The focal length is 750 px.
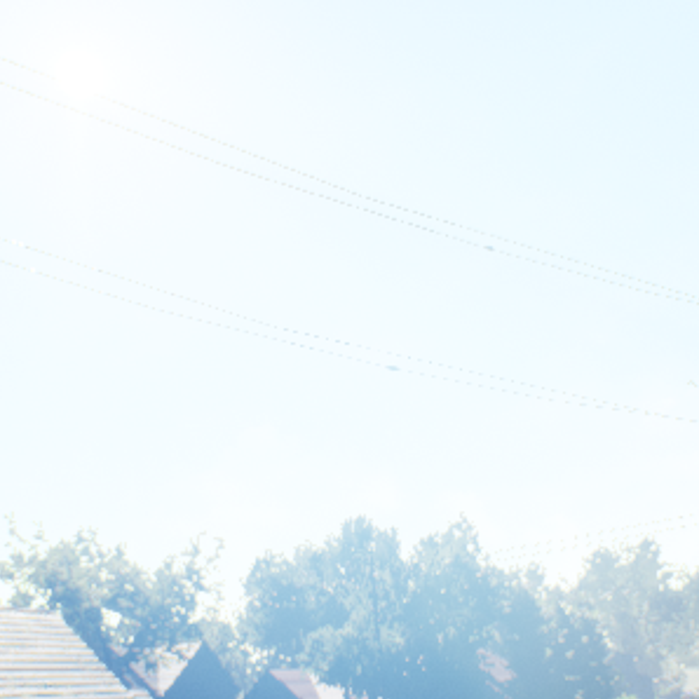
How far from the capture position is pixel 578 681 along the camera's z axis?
48.5 m

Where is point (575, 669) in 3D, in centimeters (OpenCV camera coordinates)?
(1502, 2126, 4852)

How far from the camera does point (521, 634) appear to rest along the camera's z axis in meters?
43.1

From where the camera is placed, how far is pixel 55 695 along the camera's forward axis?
18.7 metres

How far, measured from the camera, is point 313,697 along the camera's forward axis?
56.6 m

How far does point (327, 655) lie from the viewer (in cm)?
4268

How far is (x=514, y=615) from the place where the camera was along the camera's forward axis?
43262 millimetres

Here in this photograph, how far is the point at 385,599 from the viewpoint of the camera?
46.4 meters

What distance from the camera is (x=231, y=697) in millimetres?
69384

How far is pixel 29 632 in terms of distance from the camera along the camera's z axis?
2107cm

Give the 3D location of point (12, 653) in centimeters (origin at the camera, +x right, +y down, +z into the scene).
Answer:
(-860, 791, 1956)
